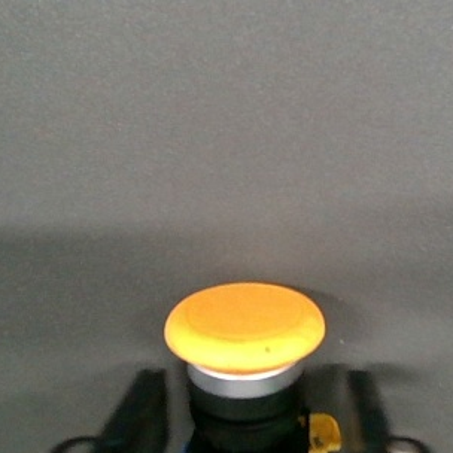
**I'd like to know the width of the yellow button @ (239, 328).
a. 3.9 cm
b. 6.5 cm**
a

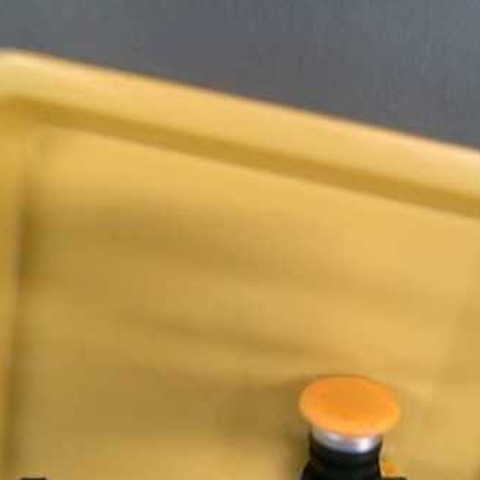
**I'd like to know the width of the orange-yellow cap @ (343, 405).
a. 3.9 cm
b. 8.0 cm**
a

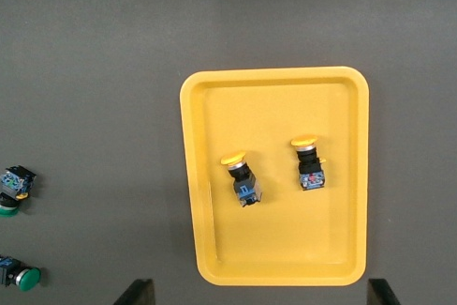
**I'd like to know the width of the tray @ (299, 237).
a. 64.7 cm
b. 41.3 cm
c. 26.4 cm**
c

